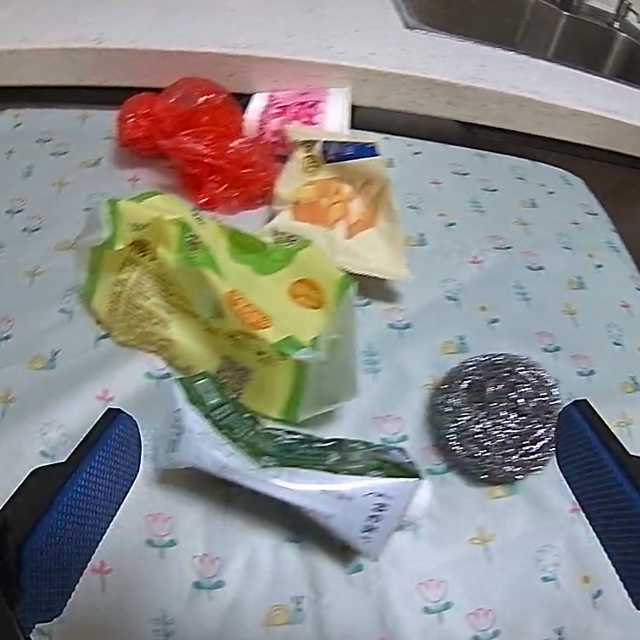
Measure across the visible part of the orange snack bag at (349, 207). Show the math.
Physical span ≈ 8.9 cm
Endpoints: (273, 206), (397, 208)
Span in the image = √((397 - 273)² + (208 - 206)²) = 124 px
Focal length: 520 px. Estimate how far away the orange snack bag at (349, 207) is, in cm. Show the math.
Depth = focal length · physical span / span in the image = 520 · 8.9 / 124 = 37.3 cm
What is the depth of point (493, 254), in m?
0.396
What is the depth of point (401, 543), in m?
0.233
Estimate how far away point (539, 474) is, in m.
0.270
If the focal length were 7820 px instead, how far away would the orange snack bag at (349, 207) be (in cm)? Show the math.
Depth = focal length · physical span / span in the image = 7820 · 8.9 / 124 = 561.3 cm
